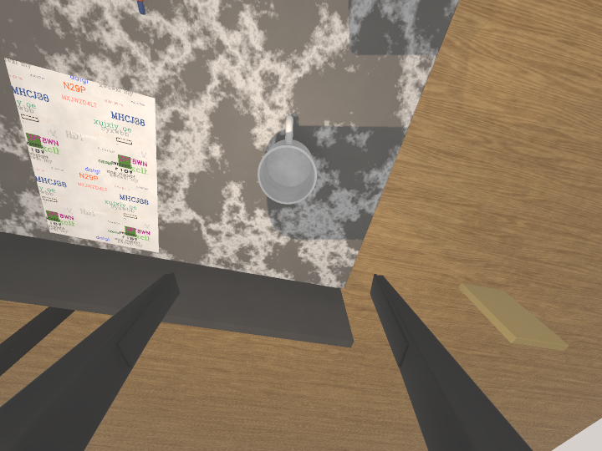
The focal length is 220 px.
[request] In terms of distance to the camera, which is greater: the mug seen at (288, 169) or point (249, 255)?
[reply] point (249, 255)
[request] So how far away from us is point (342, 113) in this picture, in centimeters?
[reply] 36.8
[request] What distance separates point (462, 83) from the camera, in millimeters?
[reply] 1150
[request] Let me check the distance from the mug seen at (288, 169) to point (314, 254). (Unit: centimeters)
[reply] 19.1
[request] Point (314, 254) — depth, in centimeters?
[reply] 48.7
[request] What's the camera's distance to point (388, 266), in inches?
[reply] 64.8
